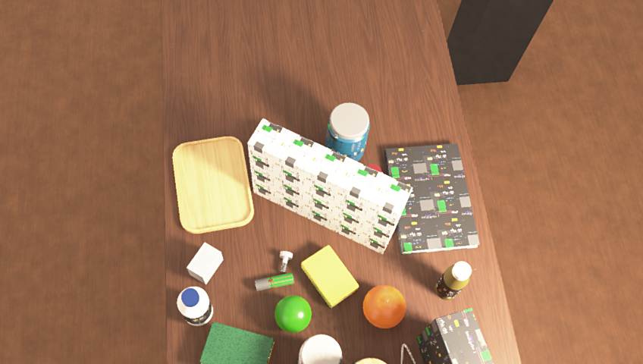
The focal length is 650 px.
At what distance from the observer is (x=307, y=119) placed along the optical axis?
1362mm

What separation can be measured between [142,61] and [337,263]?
5.339ft

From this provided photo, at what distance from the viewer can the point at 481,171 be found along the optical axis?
94.13 inches

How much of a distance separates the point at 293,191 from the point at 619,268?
1558 millimetres

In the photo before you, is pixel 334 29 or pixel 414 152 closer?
pixel 414 152

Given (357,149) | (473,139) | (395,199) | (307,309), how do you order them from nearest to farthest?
(395,199) < (307,309) < (357,149) < (473,139)

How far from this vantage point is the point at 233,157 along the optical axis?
131.4 cm

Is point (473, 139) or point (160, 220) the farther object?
point (473, 139)

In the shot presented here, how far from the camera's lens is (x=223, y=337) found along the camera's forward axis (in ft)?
3.728

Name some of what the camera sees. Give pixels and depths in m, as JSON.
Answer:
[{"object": "jar", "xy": [348, 130], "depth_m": 1.214}, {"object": "sponge", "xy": [329, 277], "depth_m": 1.191}, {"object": "battery", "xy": [274, 281], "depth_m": 1.194}, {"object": "tray", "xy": [212, 185], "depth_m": 1.287}]

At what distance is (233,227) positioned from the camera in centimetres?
125.3

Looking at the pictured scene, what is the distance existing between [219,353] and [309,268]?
0.221 m

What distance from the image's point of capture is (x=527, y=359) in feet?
6.940

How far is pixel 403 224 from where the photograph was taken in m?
1.255

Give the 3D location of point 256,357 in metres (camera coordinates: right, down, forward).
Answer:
(-0.113, 0.306, 1.124)

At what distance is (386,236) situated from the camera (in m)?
1.159

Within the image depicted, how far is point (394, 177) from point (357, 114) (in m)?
0.157

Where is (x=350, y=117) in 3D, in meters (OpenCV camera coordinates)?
(0.055, -0.122, 1.226)
